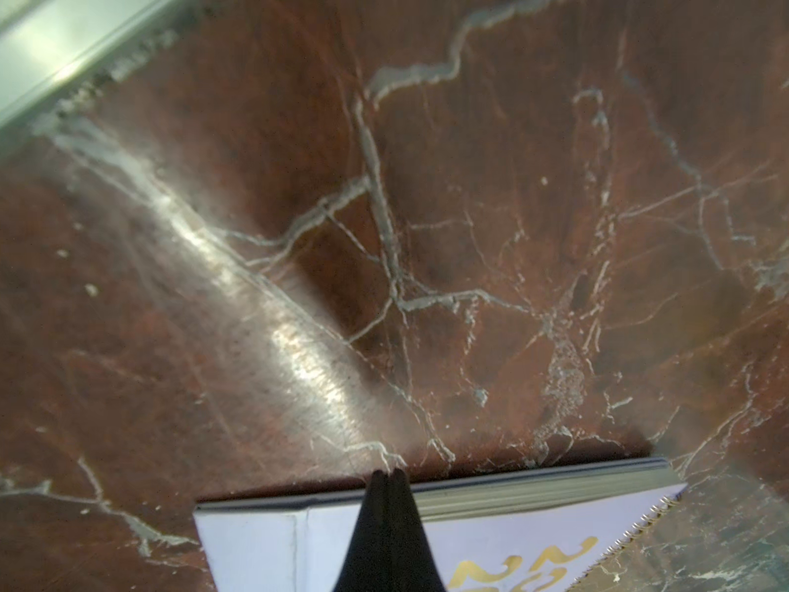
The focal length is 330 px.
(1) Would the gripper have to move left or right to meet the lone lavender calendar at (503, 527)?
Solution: right
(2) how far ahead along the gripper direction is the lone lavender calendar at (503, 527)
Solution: 1.9 cm
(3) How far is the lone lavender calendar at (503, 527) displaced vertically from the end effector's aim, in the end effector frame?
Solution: down: 5.4 cm
